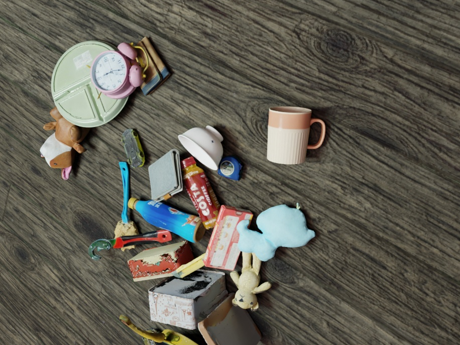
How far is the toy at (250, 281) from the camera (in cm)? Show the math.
Endpoints: (252, 253), (252, 311)
Real size ≈ 13.6 cm
Size in the image = 311 − 253 = 58 px
Focal length ≈ 460 px
Distance = focal length × real size ÷ size in the image = 460 × 13.6 ÷ 58 = 107.9 cm
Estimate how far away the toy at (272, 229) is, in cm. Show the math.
Endpoints: (237, 247), (305, 219)
Real size ≈ 16.2 cm
Size in the image = √((305 − 237)² + (247 − 219)²) = 74 px
Distance = focal length × real size ÷ size in the image = 460 × 16.2 ÷ 74 = 100.7 cm
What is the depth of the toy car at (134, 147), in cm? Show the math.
Endpoints: (127, 129), (138, 166)
Real size ≈ 10.4 cm
Size in the image = √((138 − 127)² + (166 − 129)²) = 39 px
Distance = focal length × real size ÷ size in the image = 460 × 10.4 ÷ 39 = 122.7 cm
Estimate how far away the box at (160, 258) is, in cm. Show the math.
Endpoints: (129, 269), (193, 254)
Real size ≈ 17.1 cm
Size in the image = √((193 − 129)² + (269 − 254)²) = 66 px
Distance = focal length × real size ÷ size in the image = 460 × 17.1 ÷ 66 = 119.2 cm
